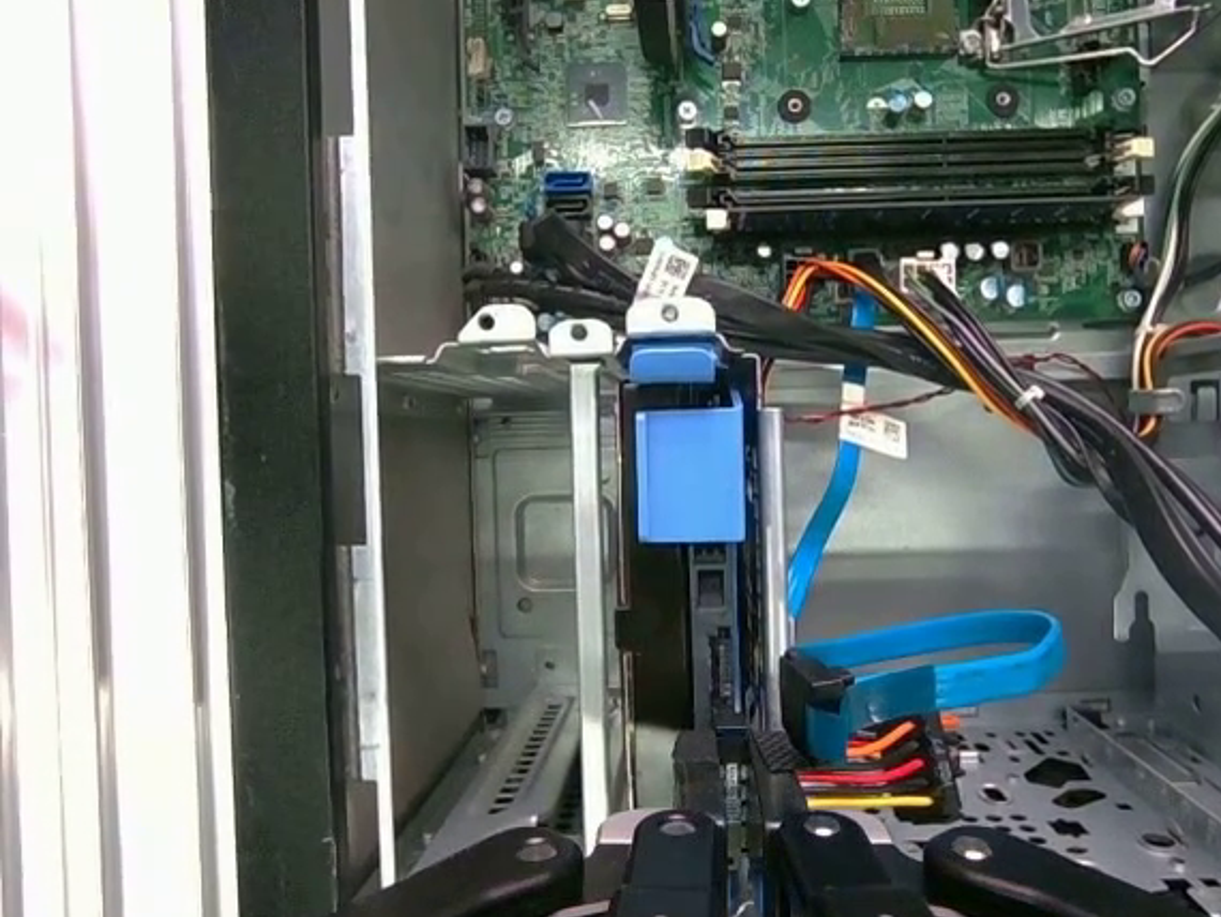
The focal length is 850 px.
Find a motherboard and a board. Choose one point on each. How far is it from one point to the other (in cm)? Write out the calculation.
Motherboard: pixel (755, 91), depth ≈ 30.8 cm
Board: pixel (560, 99), depth ≈ 30.9 cm
Gap across the image ≈ 7.1 cm
Depth gap = 30.9 - 30.8 = 0.1 cm
Straight-line distance = √(gap across the image² + depth gap²) = √(7.1² + 0.1²) = 7.1 cm
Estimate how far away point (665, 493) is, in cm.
16.9
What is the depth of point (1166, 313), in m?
0.309
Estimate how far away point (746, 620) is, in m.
0.180
